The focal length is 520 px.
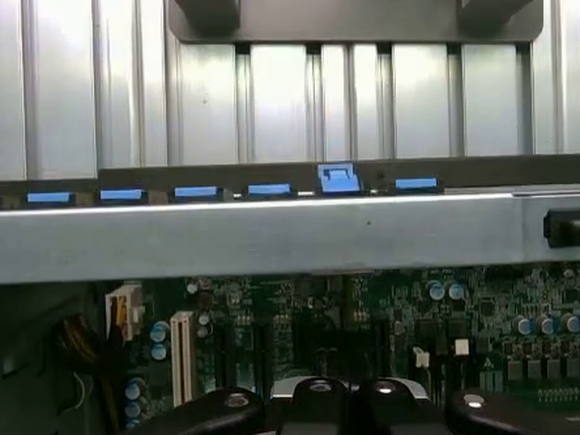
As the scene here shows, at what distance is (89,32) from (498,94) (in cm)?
23.2

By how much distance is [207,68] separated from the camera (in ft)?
0.936

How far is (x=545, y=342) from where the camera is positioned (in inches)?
10.58

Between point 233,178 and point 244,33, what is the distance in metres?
0.081

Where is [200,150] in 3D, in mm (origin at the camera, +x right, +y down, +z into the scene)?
(-49, -37, 287)

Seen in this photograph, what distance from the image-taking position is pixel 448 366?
26.8 cm

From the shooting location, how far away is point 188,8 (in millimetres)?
254

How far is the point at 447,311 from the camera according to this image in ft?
0.886

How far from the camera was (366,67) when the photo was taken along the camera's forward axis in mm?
283

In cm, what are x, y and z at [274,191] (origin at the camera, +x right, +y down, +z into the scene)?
(-0.4, -0.7, 14.2)

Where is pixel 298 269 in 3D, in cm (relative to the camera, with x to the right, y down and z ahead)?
(0.2, 1.2, 12.1)

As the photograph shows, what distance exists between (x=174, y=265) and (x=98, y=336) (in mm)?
160

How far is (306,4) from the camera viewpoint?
0.279 meters

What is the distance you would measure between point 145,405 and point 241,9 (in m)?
0.218

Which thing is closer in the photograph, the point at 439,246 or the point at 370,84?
the point at 439,246

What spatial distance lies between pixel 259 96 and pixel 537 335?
0.198 metres

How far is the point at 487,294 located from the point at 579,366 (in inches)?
2.40

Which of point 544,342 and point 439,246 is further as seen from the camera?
point 544,342

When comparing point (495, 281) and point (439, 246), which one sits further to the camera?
point (495, 281)

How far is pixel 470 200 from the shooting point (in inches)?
4.69

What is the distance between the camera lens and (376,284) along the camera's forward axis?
0.887 ft
